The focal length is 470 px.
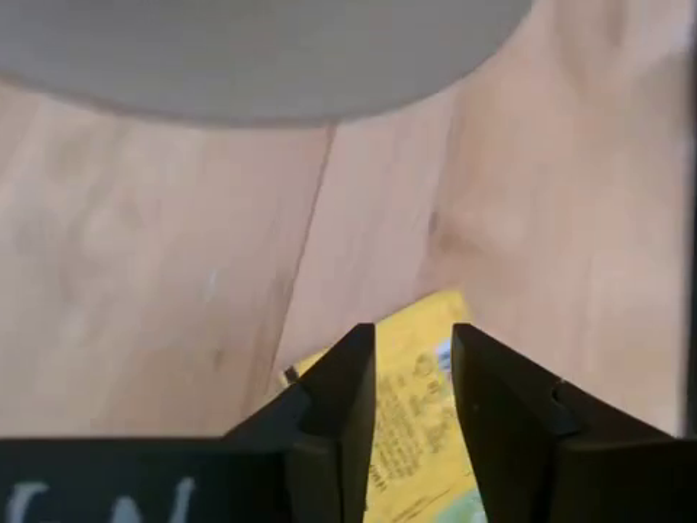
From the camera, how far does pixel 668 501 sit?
3.8 cm

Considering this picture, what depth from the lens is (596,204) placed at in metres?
0.224

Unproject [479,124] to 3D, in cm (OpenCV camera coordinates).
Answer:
(5.9, -6.1, 20.7)

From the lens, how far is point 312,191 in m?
0.175

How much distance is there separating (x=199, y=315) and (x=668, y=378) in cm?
21.9

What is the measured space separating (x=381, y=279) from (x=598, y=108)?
0.157 meters

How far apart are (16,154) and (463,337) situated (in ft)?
0.464

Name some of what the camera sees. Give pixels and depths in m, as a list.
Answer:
- yellow sachet (416, 414): 0.166 m

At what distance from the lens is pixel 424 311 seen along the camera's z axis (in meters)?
0.177

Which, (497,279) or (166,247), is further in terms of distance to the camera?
(497,279)

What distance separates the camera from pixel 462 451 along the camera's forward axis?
0.557 feet

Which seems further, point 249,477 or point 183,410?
point 183,410

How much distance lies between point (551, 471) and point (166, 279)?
0.128 m

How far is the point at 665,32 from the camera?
0.267 metres

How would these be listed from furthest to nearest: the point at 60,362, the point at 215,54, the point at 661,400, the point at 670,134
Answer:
1. the point at 670,134
2. the point at 661,400
3. the point at 215,54
4. the point at 60,362

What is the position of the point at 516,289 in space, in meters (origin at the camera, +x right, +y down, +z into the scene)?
(0.072, 0.012, 0.198)

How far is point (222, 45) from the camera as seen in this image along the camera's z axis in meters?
0.172

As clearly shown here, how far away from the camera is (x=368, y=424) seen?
3.44 inches
